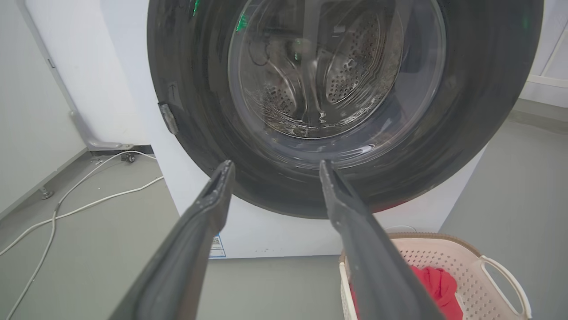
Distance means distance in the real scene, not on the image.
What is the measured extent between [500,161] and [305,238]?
98.9cm

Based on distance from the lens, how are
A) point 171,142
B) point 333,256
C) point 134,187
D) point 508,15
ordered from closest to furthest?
1. point 508,15
2. point 171,142
3. point 333,256
4. point 134,187

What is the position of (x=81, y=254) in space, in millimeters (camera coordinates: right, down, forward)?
(-621, 313, 640)

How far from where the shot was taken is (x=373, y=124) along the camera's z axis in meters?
0.40

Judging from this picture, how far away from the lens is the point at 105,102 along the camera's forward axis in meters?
0.94

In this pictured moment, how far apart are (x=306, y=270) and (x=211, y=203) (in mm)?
581

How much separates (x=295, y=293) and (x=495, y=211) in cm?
71.2

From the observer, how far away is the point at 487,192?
0.77 m

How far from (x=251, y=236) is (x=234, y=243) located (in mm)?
54

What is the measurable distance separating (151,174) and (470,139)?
1.08m

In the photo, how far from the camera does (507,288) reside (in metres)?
0.50

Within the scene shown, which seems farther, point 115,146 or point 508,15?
point 115,146

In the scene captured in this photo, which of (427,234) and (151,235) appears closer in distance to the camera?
(427,234)

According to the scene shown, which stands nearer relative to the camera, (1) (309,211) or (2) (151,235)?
(1) (309,211)

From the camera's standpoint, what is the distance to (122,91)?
2.985 ft

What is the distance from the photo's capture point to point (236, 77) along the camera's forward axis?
33.2 cm

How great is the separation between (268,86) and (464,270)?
0.57 m

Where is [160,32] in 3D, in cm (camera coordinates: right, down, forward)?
(-15.1, -14.9, 26.3)

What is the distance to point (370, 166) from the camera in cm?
38.5

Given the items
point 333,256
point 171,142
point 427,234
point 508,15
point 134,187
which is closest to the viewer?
point 508,15

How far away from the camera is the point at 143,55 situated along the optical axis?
0.989ft

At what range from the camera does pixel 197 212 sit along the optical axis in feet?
0.25

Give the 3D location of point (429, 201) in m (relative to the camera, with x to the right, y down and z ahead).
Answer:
(0.319, 0.106, 0.472)
